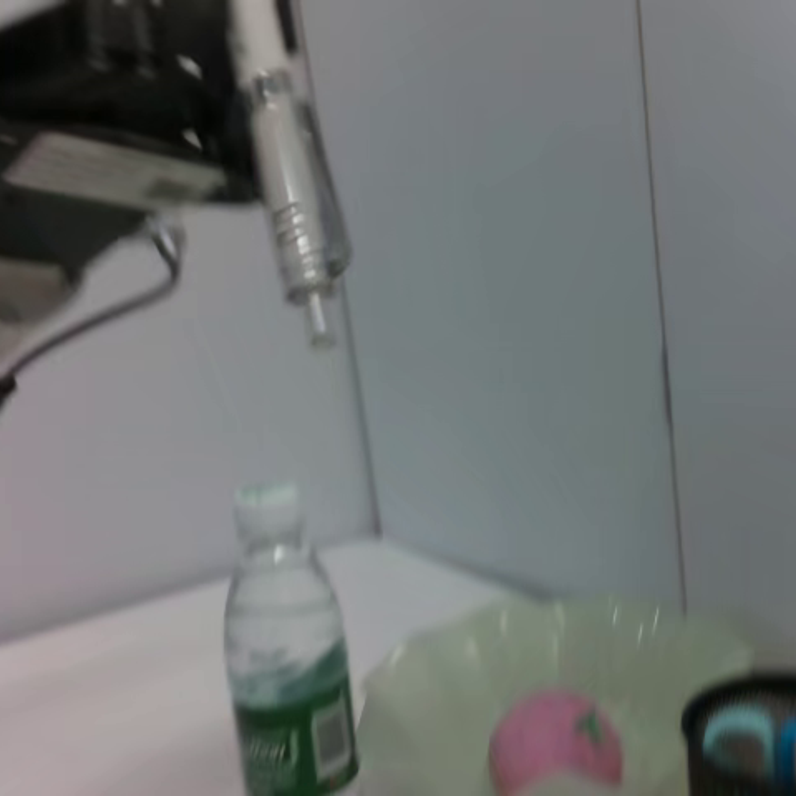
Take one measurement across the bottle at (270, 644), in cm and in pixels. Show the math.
Physical size ≈ 5.6 cm
Endpoints: (227, 649), (344, 636)
Size in the image = √((344 - 227)² + (649 - 636)²) = 118 px
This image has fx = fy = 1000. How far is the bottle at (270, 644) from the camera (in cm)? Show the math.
Distance = focal length · physical size / size in the image = 1000 · 5.6 / 118 = 47.5 cm
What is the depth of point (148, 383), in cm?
89.0
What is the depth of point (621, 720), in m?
0.59
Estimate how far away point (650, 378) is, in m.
0.66
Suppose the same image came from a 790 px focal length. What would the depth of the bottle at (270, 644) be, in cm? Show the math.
Distance = focal length · physical size / size in the image = 790 · 5.6 / 118 = 37.5 cm
